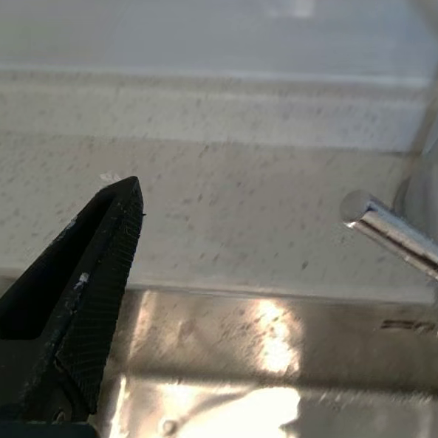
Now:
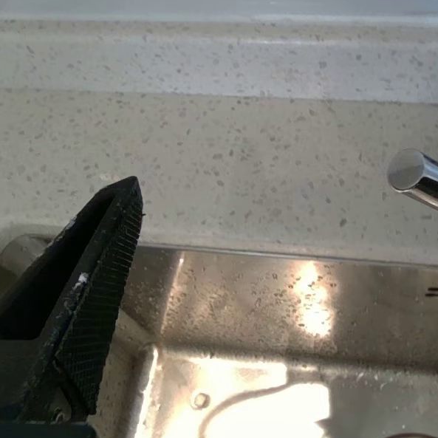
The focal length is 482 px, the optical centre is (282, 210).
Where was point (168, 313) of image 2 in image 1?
[136, 345]
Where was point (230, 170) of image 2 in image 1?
[199, 215]
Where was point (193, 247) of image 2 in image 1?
[165, 288]
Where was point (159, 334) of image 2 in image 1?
[127, 363]
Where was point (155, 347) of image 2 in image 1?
[123, 376]
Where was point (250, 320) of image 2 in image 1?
[217, 350]
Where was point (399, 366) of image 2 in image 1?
[359, 387]
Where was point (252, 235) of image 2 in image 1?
[221, 277]
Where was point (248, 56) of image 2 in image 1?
[216, 108]
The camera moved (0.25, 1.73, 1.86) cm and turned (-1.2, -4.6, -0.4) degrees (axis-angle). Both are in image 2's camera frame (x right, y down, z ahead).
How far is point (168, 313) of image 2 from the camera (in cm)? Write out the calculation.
Match in image 1: (136, 345)
Lens distortion: small
Corrected for the turn = (136, 345) rotated by (1.2, 4.6, 0.4) degrees = (177, 331)
Parallax in y = 331 − 313 = 18 px
Pixels from centre = 331 − 210 = 121 px
Depth = (focal length × move down − pixels from centre × move ahead) ÷ parallax = (482 × 1.73 − 121 × 1.86) ÷ 18 = (833.86 − 225.06) ÷ 18 = 608.8 ÷ 18 = 33.8 cm
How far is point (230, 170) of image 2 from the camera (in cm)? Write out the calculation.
Match in image 1: (199, 215)
Lens distortion: small
Corrected for the turn = (199, 215) rotated by (1.2, 4.6, 0.4) degrees = (238, 204)
Parallax in y = 204 − 170 = 34 px
Pixels from centre = 204 − 210 = -6 px
Depth = (focal length × move down − pixels from centre × move ahead) ÷ parallax = (482 × 1.73 − (-6) × 1.86) ÷ 34 = (833.86 − (-11.16)) ÷ 34 = 845.02 ÷ 34 = 24.9 cm
